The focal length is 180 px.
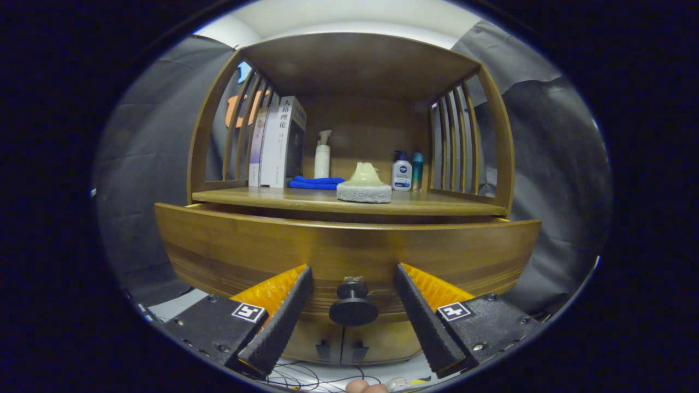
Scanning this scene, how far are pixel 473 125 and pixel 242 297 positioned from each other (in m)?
0.492

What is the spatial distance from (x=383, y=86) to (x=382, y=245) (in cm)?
54.1

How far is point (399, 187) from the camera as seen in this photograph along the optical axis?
53.9 cm

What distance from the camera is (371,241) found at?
0.460 ft

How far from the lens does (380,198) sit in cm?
22.3

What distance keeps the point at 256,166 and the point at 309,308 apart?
0.386 meters

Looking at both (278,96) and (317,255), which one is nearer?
(317,255)

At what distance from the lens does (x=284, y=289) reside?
9.9cm

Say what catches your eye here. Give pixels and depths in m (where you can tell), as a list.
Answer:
- white spray bottle (323, 155): 0.503 m
- folded blue cloth (317, 183): 0.414 m
- countertop (437, 204)

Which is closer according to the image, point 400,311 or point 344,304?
point 344,304

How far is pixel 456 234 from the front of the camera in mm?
142

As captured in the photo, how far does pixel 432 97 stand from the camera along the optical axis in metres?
0.454

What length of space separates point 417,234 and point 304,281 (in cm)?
10.2

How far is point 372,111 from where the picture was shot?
1.765ft

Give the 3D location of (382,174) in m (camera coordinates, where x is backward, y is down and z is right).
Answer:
(-0.567, -0.090, 0.092)

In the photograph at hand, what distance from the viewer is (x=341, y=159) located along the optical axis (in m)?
0.555

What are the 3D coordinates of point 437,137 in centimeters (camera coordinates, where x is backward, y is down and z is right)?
(-50.6, -23.6, 27.8)

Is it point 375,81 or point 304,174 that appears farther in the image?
point 304,174
